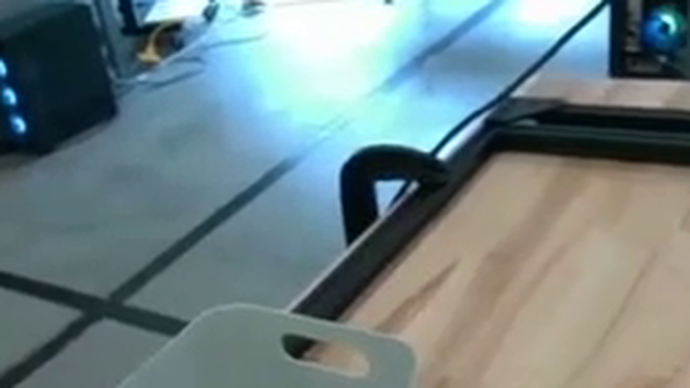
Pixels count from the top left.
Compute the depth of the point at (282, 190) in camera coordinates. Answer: It's about 2.87 metres away.
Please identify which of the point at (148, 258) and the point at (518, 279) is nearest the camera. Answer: The point at (518, 279) sits closer.
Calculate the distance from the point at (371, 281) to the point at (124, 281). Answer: It comes to 1.92 metres.
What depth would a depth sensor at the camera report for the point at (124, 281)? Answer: The point at (124, 281) sits about 2.44 metres away.
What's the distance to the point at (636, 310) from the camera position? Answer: 0.57 metres from the camera.
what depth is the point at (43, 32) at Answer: The point at (43, 32) sits about 3.41 metres away.
